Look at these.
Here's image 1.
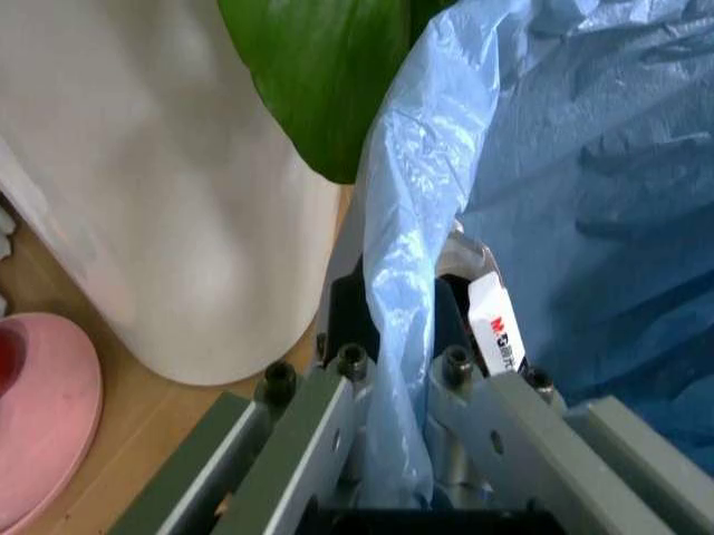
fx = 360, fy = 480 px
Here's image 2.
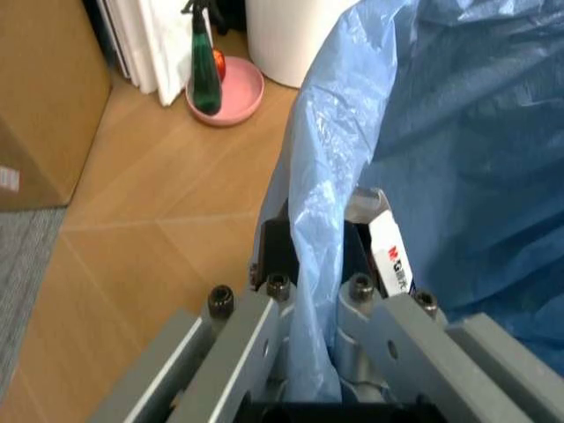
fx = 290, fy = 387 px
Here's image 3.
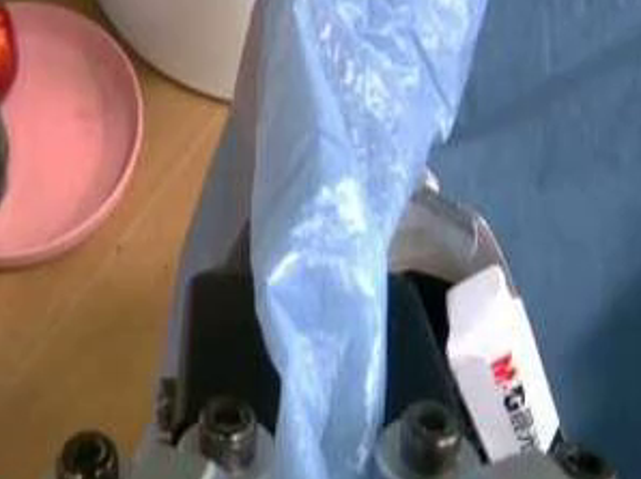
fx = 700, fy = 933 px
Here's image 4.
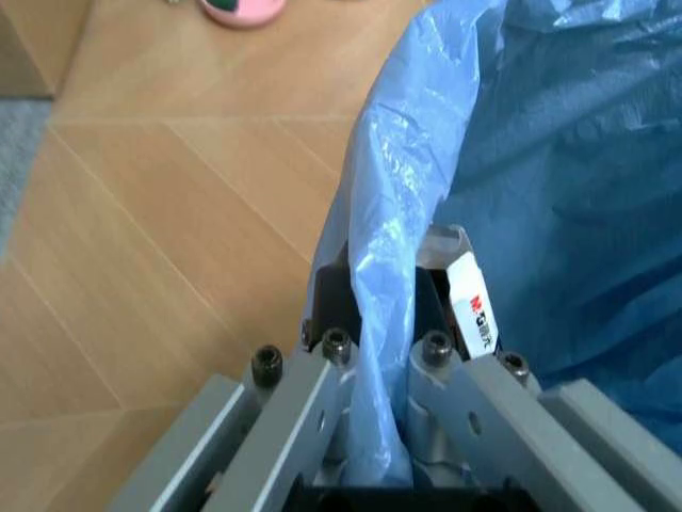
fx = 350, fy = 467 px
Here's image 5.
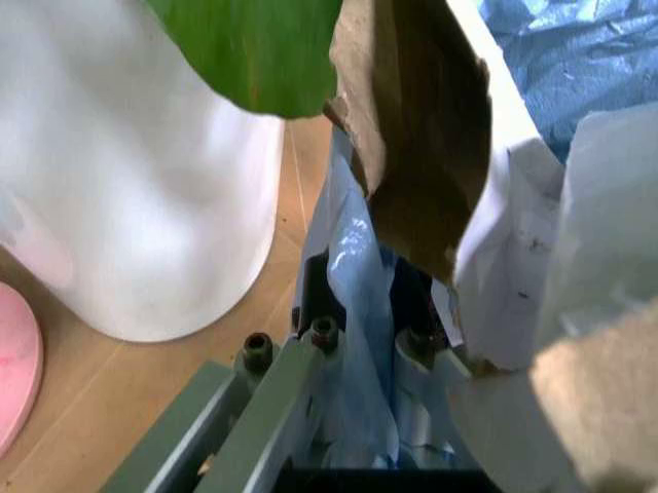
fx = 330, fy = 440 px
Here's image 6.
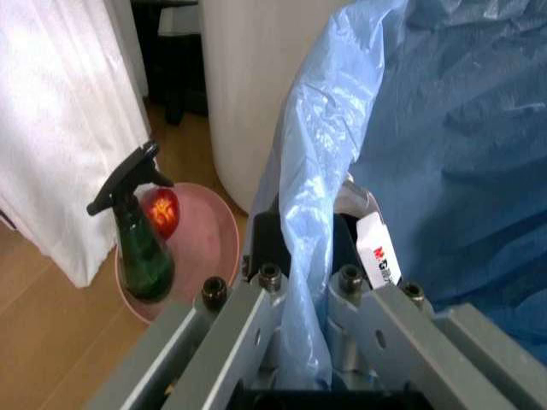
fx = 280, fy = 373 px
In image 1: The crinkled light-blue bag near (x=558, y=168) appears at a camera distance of 7.2 in.
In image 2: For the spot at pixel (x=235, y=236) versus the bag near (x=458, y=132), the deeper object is the spot at pixel (x=235, y=236).
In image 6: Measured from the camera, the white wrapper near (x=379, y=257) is 6.9 in away.
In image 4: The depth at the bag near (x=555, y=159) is 7.1 in.
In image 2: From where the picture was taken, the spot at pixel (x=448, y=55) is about 6.0 in away.
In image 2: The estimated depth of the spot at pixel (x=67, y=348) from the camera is 18.5 in.
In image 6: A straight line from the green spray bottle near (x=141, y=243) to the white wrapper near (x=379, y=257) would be 12.5 in long.
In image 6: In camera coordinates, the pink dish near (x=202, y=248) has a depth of 19.6 in.
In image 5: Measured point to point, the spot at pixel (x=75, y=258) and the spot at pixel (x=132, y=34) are 7.8 in apart.
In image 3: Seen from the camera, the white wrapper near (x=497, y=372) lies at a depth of 7.1 in.
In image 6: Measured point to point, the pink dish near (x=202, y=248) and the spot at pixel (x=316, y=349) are 17.1 in apart.
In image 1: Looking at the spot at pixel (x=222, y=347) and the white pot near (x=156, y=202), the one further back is the spot at pixel (x=222, y=347).
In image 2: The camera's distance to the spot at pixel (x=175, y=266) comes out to 21.5 in.
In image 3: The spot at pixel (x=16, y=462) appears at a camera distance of 18.1 in.
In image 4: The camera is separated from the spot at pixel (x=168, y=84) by 26.0 in.
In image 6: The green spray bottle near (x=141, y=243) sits 14.8 in from the camera.
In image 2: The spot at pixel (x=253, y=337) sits 2.9 in from the camera.
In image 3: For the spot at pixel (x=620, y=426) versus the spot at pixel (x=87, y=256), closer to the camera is the spot at pixel (x=620, y=426).
